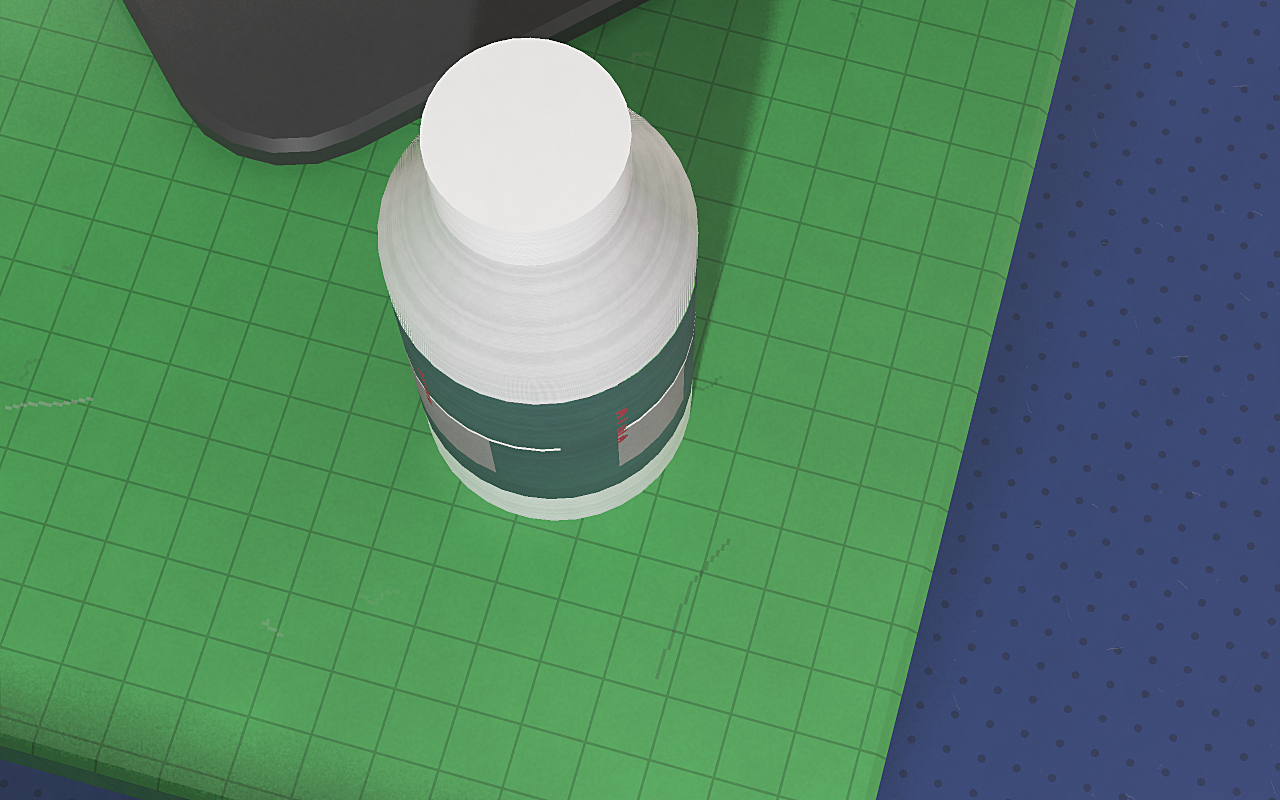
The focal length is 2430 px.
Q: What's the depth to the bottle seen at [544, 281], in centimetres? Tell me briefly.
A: The depth of the bottle seen at [544, 281] is 35.6 centimetres.
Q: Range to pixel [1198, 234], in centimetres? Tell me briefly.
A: Relative to the camera, pixel [1198, 234] sits at a depth of 121.9 centimetres.
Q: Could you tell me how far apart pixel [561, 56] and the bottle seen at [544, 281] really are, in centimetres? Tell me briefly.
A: distance from pixel [561, 56] to the bottle seen at [544, 281] is roughly 3.3 centimetres
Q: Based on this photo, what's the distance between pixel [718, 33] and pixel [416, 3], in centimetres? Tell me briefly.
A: Measured in 3D, the distance from pixel [718, 33] to pixel [416, 3] is 5.9 centimetres.
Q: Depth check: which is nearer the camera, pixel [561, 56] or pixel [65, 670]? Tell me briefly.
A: Comparing pixel [561, 56] with pixel [65, 670], the nearer to the camera is pixel [561, 56].
